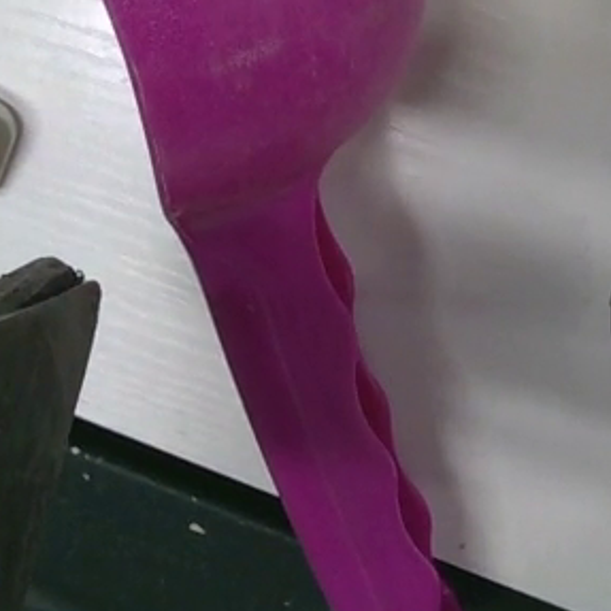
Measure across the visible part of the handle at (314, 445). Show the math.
Physical size ≈ 2.4 cm
Edges: (267, 463), (391, 418)
Apparent size = √((391 - 267)² + (463 - 418)²) = 132 px
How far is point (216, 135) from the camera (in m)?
0.122
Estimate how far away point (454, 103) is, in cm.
17.0
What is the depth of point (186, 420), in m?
0.203
